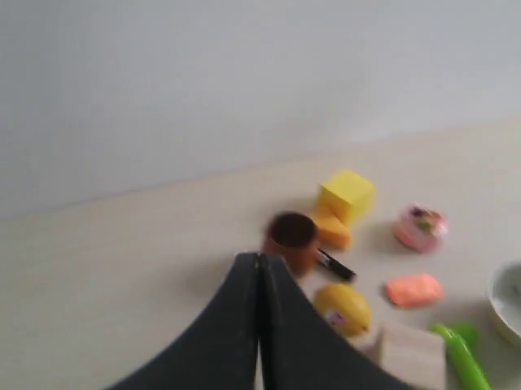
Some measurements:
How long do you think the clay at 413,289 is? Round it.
0.08 m
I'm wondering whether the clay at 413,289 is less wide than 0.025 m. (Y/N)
N
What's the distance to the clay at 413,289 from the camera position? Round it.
0.51 m
